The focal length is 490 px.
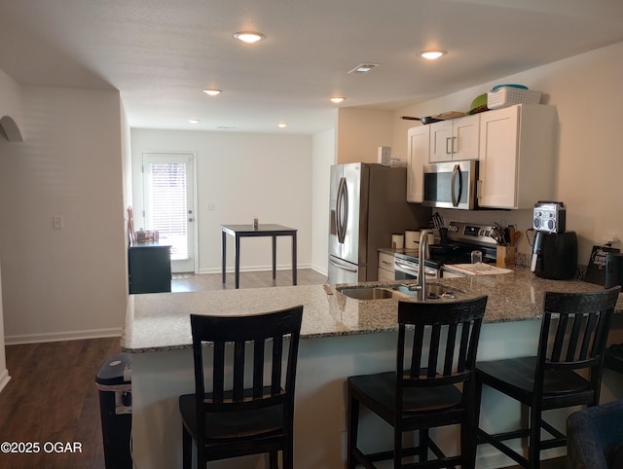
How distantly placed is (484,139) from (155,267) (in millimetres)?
3511

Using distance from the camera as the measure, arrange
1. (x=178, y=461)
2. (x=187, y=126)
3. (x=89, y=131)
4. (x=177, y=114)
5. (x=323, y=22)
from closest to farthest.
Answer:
1. (x=178, y=461)
2. (x=323, y=22)
3. (x=89, y=131)
4. (x=177, y=114)
5. (x=187, y=126)

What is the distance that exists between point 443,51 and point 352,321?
1969 mm

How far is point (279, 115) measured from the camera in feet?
19.7

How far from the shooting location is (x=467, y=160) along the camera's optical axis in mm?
3859

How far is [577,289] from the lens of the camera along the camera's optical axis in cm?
294

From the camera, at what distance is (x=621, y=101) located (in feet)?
9.75

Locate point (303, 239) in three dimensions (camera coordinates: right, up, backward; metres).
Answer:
(-0.14, -0.09, -8.52)

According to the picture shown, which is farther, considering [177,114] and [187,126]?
[187,126]

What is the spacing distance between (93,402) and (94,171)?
2.23m

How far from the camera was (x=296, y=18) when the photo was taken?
100 inches

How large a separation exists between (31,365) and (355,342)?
307cm

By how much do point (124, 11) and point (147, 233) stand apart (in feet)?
12.7

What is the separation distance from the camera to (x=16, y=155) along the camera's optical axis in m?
4.36

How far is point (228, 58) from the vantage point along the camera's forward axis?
3.37 metres

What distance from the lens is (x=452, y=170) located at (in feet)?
13.2

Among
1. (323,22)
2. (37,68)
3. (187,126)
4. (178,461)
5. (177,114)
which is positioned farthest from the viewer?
(187,126)

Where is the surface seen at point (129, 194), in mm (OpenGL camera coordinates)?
(-2330, 518, -6258)

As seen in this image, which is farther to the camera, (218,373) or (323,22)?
(323,22)

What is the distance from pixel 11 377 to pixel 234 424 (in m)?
2.80

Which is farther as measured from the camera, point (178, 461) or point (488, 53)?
point (488, 53)

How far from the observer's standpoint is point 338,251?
5.20 m

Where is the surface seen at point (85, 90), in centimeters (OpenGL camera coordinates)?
(-208, 133, -449)
